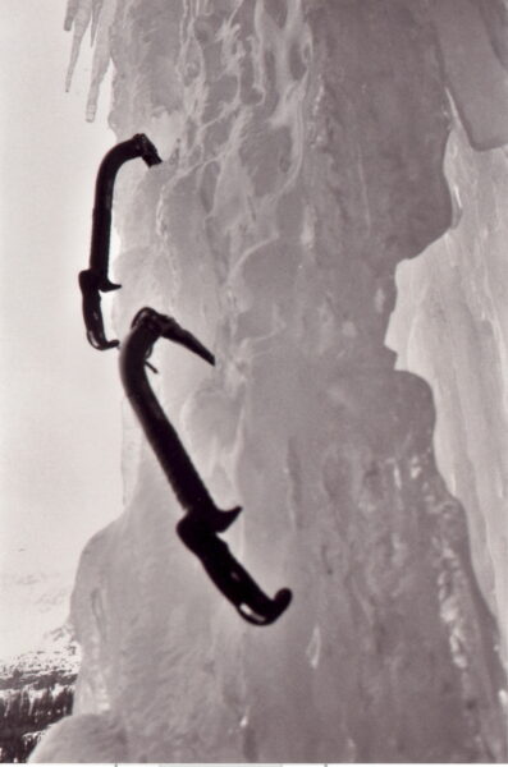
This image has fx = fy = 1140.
The curved ice axe shaft at (187,472) sits 5.6 ft from the camera.
Judging by eye, the spot at pixel (314,362) is 6.6 ft from the camera.
The image puts the spot at pixel (344,449) at a depth of 6.3 ft.
In the real scene, the curved ice axe shaft at (187,472) and the spot at pixel (314,362) are separated by 1.3 ft, point to point.
A straight line from the spot at pixel (344,449) to the spot at pixel (261,372) would be 0.7 ft long.
